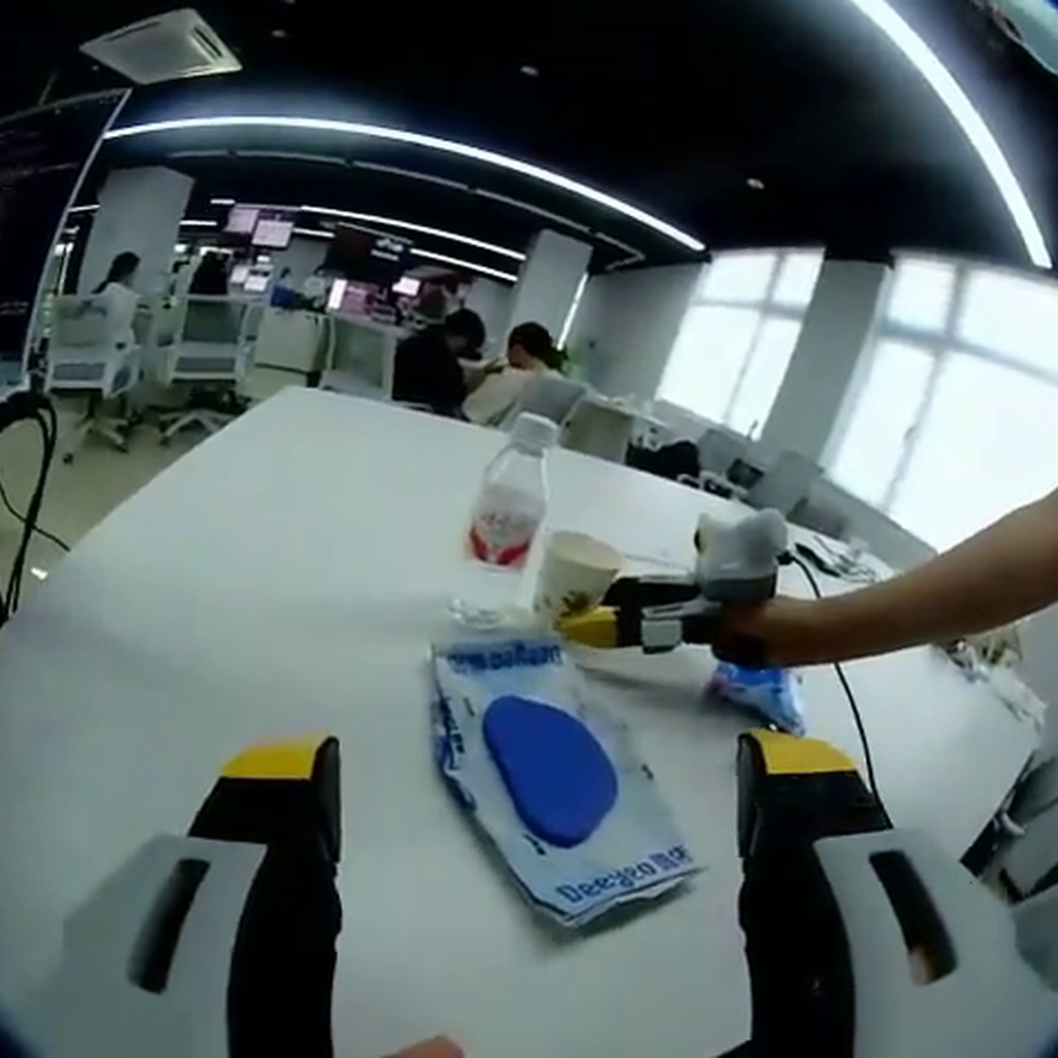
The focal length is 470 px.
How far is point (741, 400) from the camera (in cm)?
346.7
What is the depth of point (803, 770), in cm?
7.9
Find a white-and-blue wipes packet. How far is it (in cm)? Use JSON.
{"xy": [629, 856], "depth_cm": 21.3}
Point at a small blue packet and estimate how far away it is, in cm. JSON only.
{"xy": [754, 695], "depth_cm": 37.6}
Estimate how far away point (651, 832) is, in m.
0.235
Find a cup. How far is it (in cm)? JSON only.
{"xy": [571, 569], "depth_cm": 37.7}
